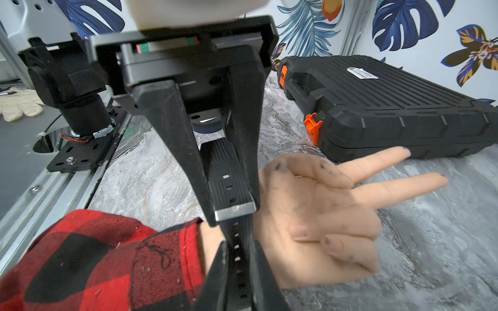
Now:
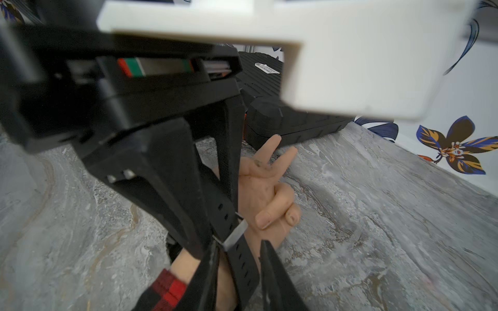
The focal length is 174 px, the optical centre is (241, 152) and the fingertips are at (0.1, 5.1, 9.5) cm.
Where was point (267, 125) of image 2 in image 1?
[343, 134]
